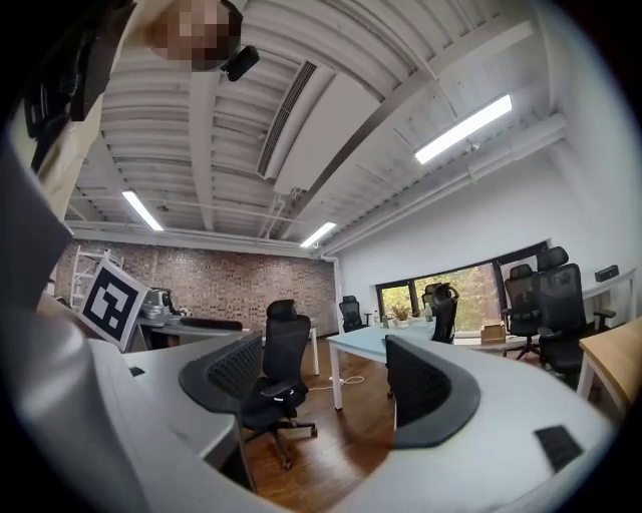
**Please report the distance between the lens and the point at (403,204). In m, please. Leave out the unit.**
2.29

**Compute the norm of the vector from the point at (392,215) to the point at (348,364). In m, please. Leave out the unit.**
2.78

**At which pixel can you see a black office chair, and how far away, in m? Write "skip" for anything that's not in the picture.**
(279,373), 0.99 m

